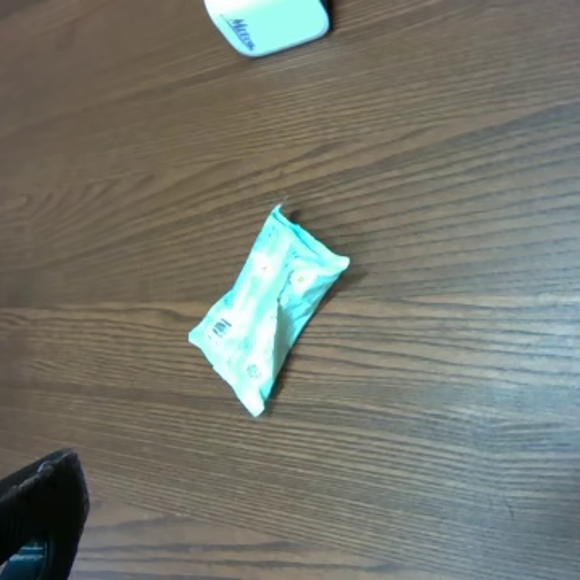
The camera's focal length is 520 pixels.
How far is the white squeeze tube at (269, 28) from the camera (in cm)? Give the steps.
Physical size: about 8.8 cm
Edge pixels: (218, 28), (327, 28)
Apparent size = 327 - 218 = 109 px
Depth = focal length * physical size / apparent size = 520 * 8.8 / 109 = 42.0 cm
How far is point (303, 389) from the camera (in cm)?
36.4
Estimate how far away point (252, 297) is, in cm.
36.7
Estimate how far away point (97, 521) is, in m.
0.423
